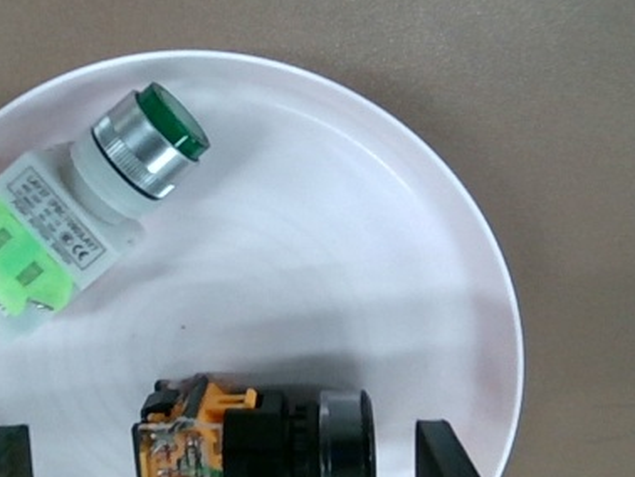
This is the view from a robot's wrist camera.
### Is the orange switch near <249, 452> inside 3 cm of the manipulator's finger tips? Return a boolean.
true

